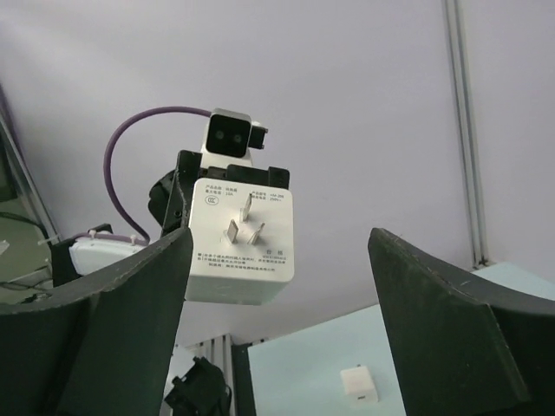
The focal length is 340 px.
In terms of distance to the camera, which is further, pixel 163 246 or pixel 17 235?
pixel 17 235

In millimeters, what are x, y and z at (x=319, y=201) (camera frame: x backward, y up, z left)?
(-842, 21, -94)

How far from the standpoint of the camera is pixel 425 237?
2.973 feet

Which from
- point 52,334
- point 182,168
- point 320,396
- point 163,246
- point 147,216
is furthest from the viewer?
point 147,216

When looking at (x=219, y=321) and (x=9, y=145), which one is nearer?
(x=9, y=145)

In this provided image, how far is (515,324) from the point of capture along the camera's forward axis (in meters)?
0.06

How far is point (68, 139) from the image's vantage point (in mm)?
716

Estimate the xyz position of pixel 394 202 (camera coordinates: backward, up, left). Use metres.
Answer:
(-0.874, 0.019, -0.291)

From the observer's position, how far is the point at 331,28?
0.76 m

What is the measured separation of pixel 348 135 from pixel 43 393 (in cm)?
81.5

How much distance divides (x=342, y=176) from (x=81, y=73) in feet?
2.02

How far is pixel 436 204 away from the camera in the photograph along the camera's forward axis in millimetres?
895

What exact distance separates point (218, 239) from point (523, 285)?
2.768 ft

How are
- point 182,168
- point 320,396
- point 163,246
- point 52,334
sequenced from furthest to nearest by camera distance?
point 320,396
point 182,168
point 163,246
point 52,334

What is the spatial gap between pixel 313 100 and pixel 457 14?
38.5 cm

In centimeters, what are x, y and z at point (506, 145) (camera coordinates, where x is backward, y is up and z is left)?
(-77.6, 15.0, -52.1)

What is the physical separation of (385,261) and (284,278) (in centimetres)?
7.2

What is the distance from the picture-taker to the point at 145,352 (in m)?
0.10

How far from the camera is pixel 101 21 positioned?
26.87 inches

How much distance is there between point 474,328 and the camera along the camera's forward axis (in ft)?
0.25

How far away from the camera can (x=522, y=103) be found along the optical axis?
2.305 ft

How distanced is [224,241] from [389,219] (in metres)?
0.76

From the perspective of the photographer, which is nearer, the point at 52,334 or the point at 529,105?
the point at 52,334
